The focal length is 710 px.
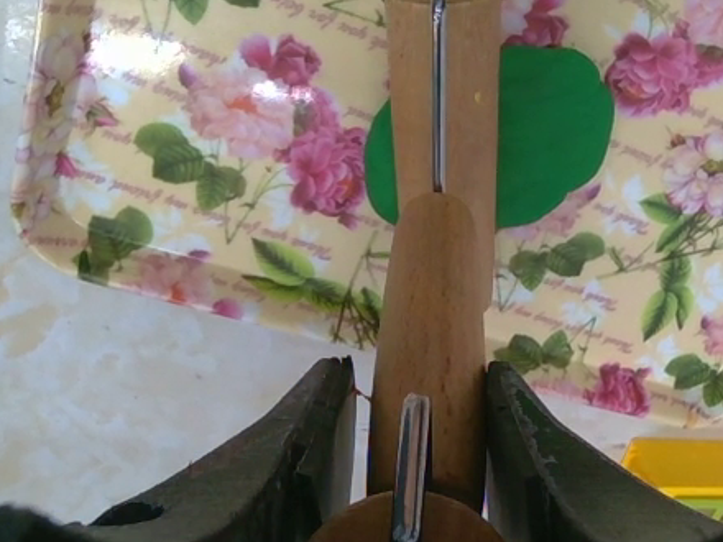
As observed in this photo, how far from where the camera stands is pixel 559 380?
287mm

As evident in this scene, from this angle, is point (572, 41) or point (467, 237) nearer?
point (467, 237)

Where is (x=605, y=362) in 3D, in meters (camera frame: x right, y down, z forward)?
(0.105, 0.039, 0.297)

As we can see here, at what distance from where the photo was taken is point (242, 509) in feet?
0.247

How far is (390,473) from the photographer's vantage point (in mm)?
114

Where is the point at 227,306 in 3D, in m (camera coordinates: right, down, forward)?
(-0.046, 0.012, 0.253)

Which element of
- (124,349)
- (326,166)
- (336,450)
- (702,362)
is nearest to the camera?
(336,450)

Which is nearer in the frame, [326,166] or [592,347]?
[326,166]

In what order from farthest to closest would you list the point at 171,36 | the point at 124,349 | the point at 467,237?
the point at 124,349
the point at 171,36
the point at 467,237

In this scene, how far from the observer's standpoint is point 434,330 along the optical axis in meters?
0.140

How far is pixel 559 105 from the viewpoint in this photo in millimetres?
226

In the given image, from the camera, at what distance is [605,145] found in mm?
234

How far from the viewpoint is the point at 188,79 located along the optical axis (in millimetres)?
222

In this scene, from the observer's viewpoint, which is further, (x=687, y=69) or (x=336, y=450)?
(x=687, y=69)

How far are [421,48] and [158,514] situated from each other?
137 millimetres

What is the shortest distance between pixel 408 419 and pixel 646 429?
0.262 m

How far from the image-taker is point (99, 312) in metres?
0.268

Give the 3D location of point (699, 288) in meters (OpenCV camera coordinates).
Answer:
(0.138, 0.007, 0.278)

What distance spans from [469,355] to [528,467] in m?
0.049

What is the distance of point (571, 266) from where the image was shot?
26.8 cm

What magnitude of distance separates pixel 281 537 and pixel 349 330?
0.586 feet

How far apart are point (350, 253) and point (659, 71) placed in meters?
0.123

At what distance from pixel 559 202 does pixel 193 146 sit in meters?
0.124
